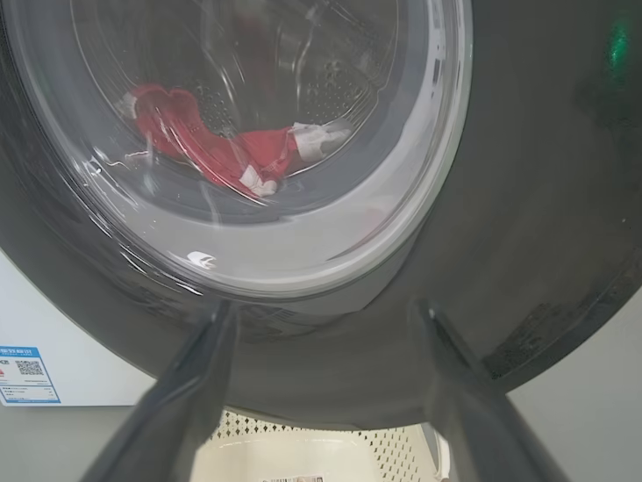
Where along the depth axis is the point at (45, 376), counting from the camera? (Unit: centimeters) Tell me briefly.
In this image, the depth of the point at (45, 376) is roughly 47.8cm.

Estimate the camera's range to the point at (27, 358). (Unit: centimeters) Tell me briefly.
From where the picture was taken, the point at (27, 358) is about 46.1cm away.

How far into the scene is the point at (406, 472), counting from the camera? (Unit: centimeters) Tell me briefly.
Looking through the camera, the point at (406, 472) is about 48.0cm away.

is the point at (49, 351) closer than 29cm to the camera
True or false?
False.

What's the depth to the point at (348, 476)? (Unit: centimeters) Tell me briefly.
In camera coordinates, the point at (348, 476) has a depth of 50.8cm.

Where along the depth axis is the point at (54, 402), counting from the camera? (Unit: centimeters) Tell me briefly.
From the lens, the point at (54, 402) is about 50.3cm away.

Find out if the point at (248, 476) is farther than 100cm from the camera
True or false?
False.

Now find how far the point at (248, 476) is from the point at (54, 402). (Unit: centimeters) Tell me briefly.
The 3D distance between the point at (54, 402) and the point at (248, 476) comes to 25.3cm.

